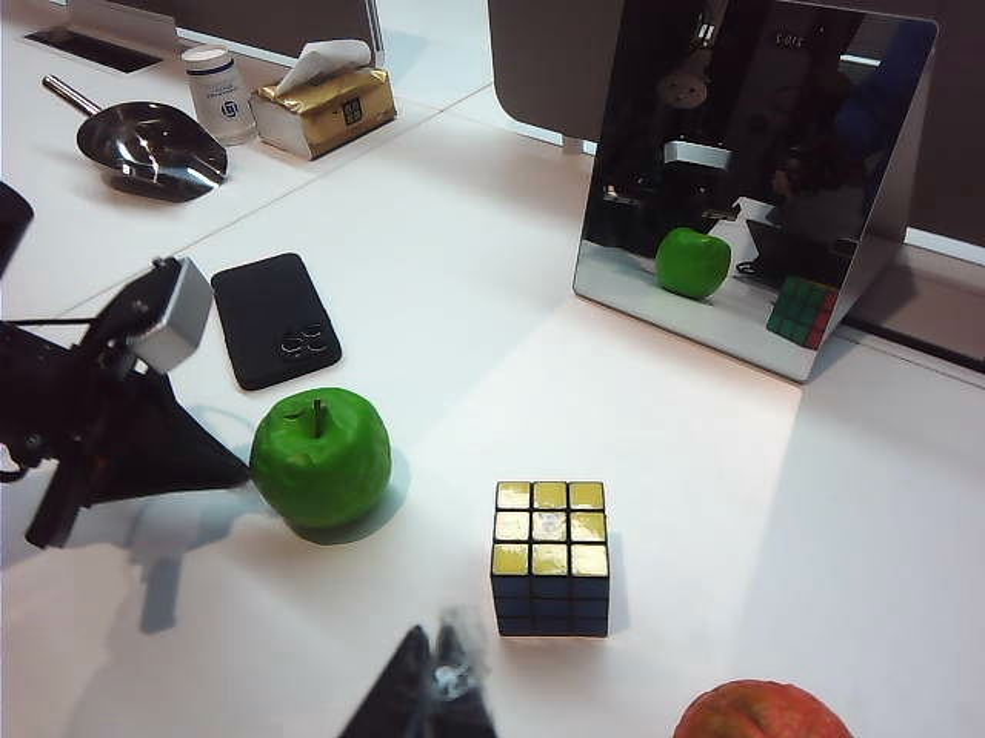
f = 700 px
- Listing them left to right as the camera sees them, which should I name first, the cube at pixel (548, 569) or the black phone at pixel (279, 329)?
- The black phone.
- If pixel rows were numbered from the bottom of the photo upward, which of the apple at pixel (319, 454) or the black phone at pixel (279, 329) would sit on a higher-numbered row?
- The black phone.
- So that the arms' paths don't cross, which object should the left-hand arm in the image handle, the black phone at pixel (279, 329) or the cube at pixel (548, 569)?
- The black phone.
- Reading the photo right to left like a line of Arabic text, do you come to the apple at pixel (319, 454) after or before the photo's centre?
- After.
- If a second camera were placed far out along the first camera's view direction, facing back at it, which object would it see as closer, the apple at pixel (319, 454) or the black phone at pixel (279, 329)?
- The black phone.
